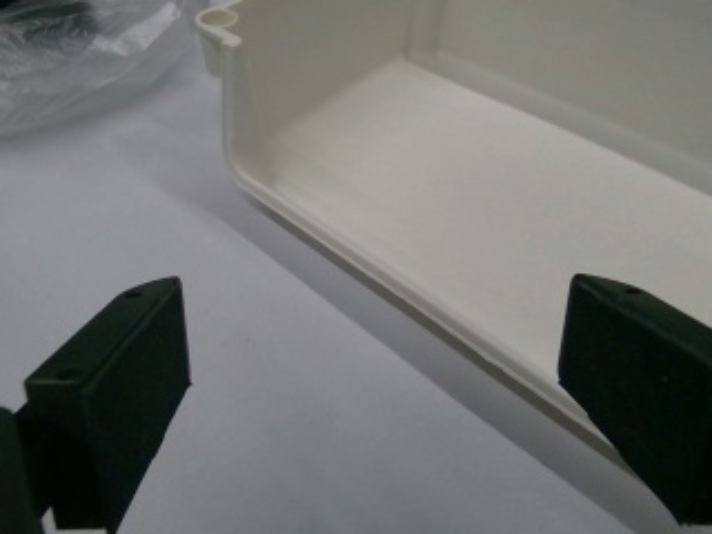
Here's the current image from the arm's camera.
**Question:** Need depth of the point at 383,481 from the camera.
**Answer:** 16.8 cm

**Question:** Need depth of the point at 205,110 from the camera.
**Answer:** 30.1 cm

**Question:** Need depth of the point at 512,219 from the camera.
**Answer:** 25.3 cm

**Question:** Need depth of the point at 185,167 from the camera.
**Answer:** 26.6 cm

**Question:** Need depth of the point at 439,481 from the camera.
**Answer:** 17.0 cm

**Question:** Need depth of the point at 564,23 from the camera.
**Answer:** 28.8 cm

